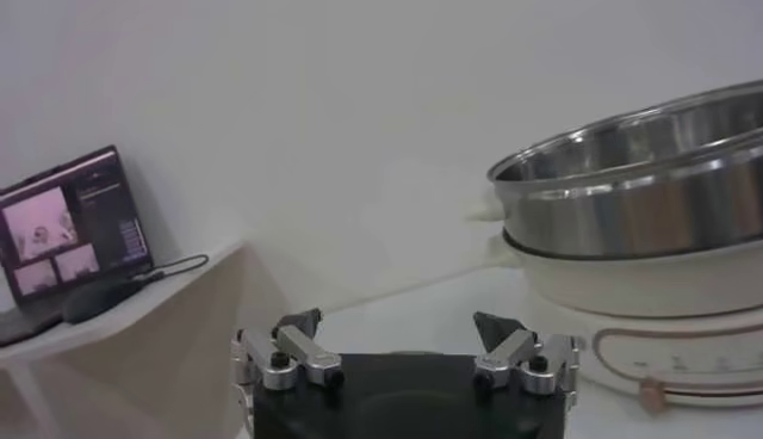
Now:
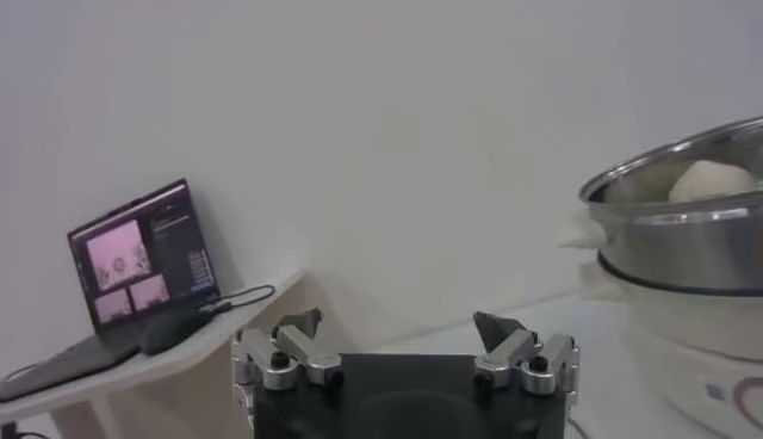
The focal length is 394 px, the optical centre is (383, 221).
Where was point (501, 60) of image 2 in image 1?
[435, 40]
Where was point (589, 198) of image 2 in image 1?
[496, 177]
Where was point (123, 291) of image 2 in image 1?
[47, 262]
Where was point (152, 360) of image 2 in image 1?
[75, 329]
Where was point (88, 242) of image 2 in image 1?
[5, 210]
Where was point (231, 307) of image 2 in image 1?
[163, 276]
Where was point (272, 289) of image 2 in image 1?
[206, 258]
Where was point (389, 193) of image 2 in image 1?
[326, 166]
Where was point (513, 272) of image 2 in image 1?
[442, 244]
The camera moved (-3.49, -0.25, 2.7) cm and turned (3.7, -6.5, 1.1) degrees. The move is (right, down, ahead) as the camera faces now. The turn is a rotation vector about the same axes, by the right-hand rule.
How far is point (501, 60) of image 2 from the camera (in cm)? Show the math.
Same point in image 1: (435, 40)
Lens distortion: small
Without the rotation = (435, 40) rotated by (-3.7, 6.5, -1.1) degrees = (476, 65)
Disparity in x = 476 − 501 = -25 px
Pixels from centre = 476 − 383 = 93 px
Depth = (focal length × move right − pixels from centre × move ahead) ÷ disparity = (394 × (-3.49) − 93 × 2.7) ÷ (-25) = (-1375.06 − 251.1) ÷ (-25) = -1626.16 ÷ (-25) = 65.0 cm
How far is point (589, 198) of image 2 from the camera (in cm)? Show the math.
Same point in image 1: (496, 177)
Lens distortion: small
Without the rotation = (496, 177) rotated by (-3.7, 6.5, -1.1) degrees = (545, 199)
Disparity in x = 545 − 589 = -44 px
Pixels from centre = 545 − 383 = 162 px
Depth = (focal length × move right − pixels from centre × move ahead) ÷ disparity = (394 × (-3.49) − 162 × 2.7) ÷ (-44) = (-1375.06 − 437.4) ÷ (-44) = -1812.46 ÷ (-44) = 41.2 cm
